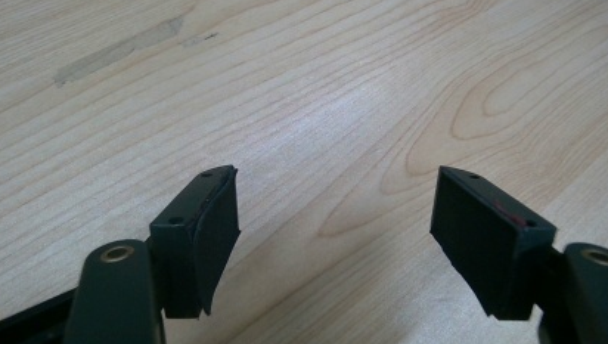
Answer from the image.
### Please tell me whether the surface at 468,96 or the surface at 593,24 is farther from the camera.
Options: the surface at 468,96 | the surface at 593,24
the surface at 593,24

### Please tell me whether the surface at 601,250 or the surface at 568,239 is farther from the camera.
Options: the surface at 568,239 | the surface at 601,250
the surface at 568,239

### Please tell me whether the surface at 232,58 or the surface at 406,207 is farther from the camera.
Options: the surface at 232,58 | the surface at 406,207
the surface at 232,58

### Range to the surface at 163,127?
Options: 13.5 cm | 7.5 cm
13.5 cm

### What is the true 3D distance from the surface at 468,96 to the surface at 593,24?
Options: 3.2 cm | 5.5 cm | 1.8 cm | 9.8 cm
9.8 cm

